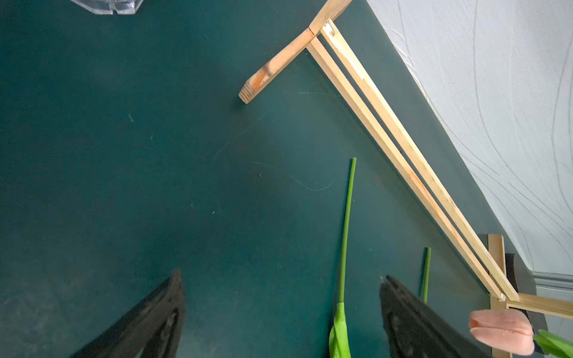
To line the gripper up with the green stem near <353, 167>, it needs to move 9.1 centimetres right.
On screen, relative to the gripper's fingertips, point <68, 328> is lower.
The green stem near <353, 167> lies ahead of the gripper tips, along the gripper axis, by 17.5 centimetres.
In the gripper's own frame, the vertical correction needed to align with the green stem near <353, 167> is 2.3 centimetres down.
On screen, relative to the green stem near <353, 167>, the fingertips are lower.
